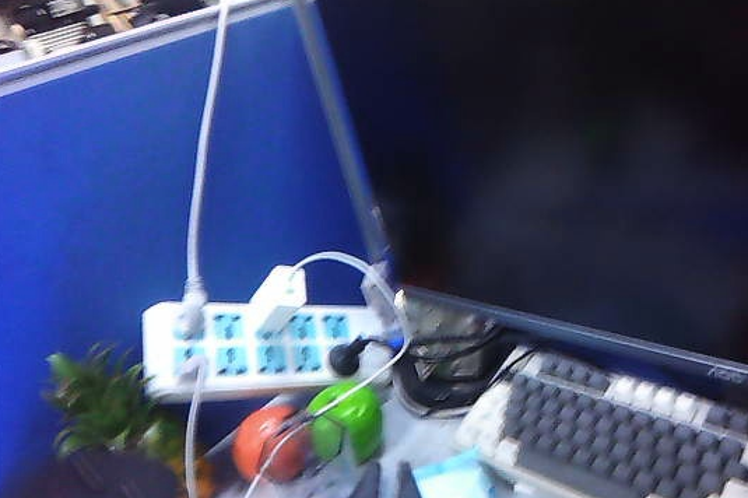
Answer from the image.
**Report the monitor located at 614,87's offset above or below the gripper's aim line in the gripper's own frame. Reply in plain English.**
It's 50 mm down.

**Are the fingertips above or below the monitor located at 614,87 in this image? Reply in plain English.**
In the image, the fingertips are below the monitor located at 614,87.

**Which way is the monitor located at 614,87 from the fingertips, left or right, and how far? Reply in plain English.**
102 mm right, roughly.

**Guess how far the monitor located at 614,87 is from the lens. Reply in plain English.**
I'd say 378 mm.

